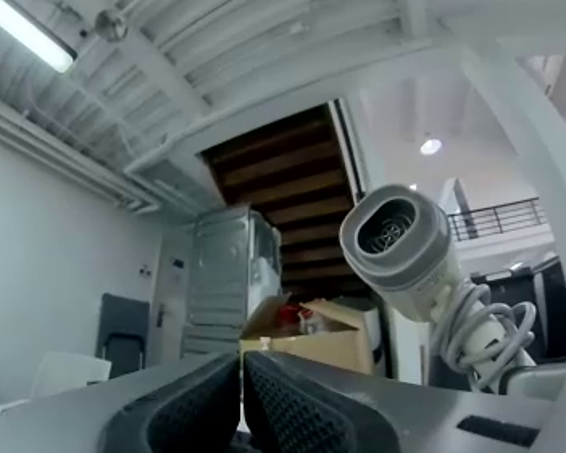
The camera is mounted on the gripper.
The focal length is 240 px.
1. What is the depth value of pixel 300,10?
1287 millimetres
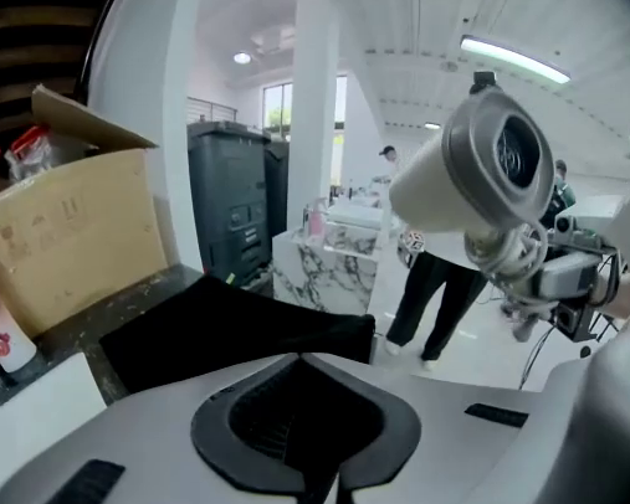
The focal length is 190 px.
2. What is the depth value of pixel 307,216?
958 millimetres
